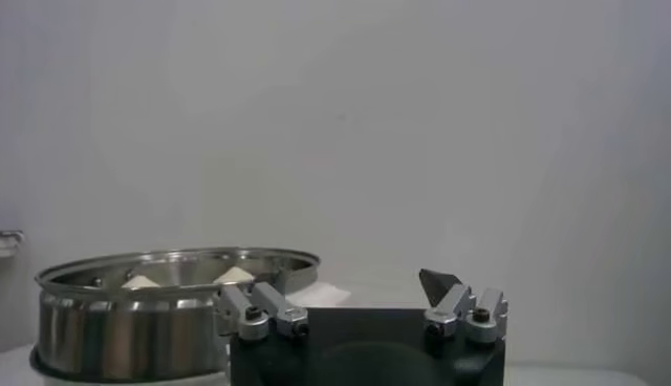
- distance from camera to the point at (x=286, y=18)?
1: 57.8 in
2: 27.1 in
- 2
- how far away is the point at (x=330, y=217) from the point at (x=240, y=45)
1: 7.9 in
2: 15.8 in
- 2
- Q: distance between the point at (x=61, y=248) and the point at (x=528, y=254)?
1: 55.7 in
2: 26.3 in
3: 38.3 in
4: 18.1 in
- 3
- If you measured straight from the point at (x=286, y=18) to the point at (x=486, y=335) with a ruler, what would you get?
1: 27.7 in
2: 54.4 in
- 1
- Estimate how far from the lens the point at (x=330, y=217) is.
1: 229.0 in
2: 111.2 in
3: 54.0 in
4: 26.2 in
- 4
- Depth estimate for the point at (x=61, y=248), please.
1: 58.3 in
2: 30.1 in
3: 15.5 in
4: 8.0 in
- 2
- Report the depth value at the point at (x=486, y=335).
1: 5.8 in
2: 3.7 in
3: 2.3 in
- 1
